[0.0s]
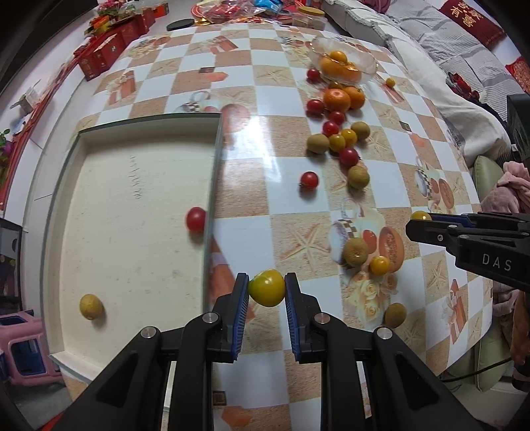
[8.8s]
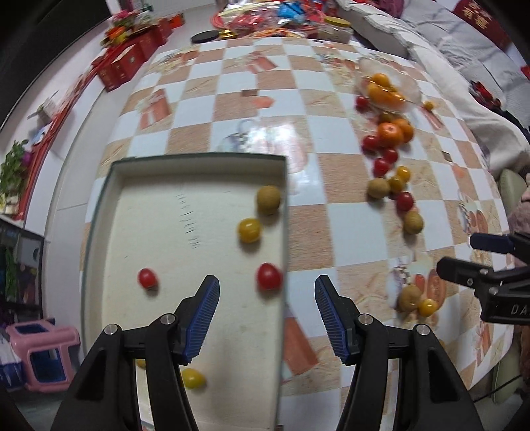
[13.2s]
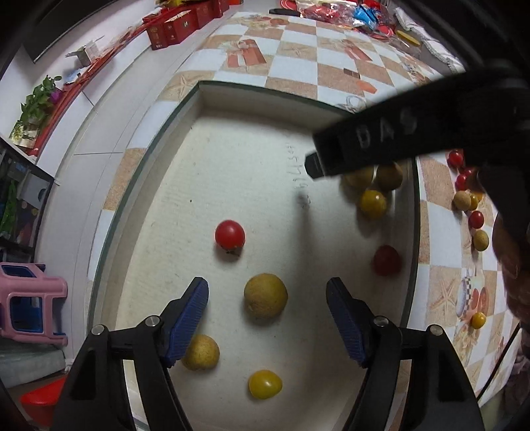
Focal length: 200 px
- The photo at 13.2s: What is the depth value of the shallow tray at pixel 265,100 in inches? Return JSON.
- {"estimate_in": 6.2}
